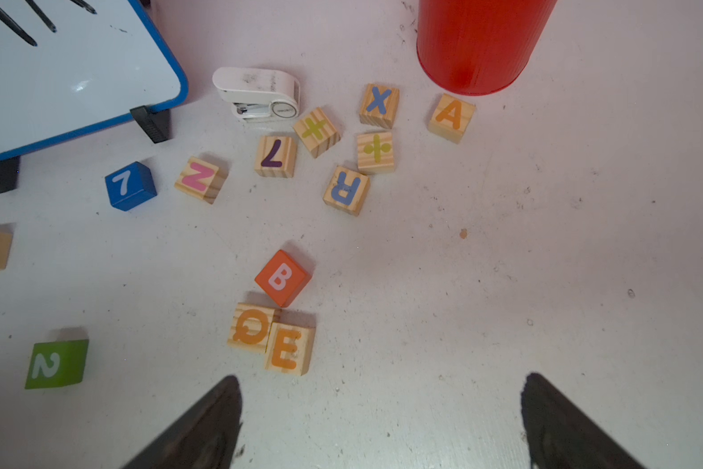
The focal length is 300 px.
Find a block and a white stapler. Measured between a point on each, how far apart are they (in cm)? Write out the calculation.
Block: pixel (451, 117), depth: about 25.8 cm
White stapler: pixel (261, 92), depth: about 25.3 cm
Offset across the image: about 16.2 cm
Depth offset = 25.8 - 25.3 = 0.5 cm
Distance = sqrt(offset across the image^2 + depth offset^2) = sqrt(16.2^2 + 0.5^2) = 16.2 cm
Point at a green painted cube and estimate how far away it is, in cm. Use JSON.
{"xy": [58, 359], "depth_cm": 22.6}
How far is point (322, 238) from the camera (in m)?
0.252
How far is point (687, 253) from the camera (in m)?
0.230
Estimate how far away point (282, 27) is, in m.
0.314
